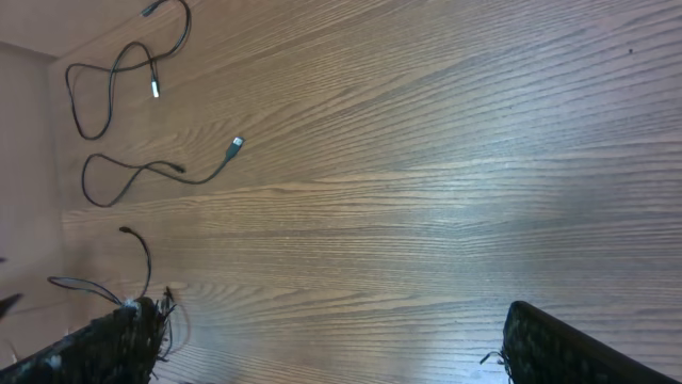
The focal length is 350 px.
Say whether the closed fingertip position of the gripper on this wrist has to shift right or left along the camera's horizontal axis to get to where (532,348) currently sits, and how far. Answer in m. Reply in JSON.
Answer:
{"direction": "right", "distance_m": 0.047}

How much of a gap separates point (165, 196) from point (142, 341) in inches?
25.72

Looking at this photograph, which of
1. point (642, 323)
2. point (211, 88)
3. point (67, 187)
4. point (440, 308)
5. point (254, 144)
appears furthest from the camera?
point (67, 187)

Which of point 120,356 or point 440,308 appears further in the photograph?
point 440,308

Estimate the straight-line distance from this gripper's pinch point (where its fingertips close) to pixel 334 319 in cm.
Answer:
43.7

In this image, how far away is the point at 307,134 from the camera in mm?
511

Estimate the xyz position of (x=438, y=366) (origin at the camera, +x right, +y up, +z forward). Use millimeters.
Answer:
(127, -222, 435)

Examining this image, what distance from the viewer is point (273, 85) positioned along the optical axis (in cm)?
53.8

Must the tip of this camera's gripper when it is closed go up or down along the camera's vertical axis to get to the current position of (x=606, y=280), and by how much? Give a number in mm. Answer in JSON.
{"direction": "down", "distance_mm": 56}

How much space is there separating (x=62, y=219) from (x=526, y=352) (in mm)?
1083

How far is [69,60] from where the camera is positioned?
81.8 centimetres

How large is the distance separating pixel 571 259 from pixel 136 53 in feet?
2.665

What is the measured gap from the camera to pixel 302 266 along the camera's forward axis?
1.724ft

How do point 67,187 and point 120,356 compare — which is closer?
point 120,356

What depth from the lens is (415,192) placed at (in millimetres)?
439

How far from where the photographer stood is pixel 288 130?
1.732ft

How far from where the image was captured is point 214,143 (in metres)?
0.602

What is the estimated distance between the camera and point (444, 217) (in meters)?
0.423

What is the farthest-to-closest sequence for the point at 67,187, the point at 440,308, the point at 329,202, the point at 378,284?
the point at 67,187 > the point at 329,202 > the point at 378,284 > the point at 440,308

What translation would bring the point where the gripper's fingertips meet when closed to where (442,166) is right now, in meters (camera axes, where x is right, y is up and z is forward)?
(0.128, 0.064, 0.327)

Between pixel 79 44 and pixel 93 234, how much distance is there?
0.440 metres

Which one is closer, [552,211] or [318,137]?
[552,211]

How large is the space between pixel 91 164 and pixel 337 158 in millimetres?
647

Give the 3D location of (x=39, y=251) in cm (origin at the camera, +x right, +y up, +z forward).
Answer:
(-72.2, -14.6, 82.9)

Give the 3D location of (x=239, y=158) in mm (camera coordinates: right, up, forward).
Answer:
(-164, 54, 576)

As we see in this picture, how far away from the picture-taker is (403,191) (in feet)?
1.465

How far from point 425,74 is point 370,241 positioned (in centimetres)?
22.7
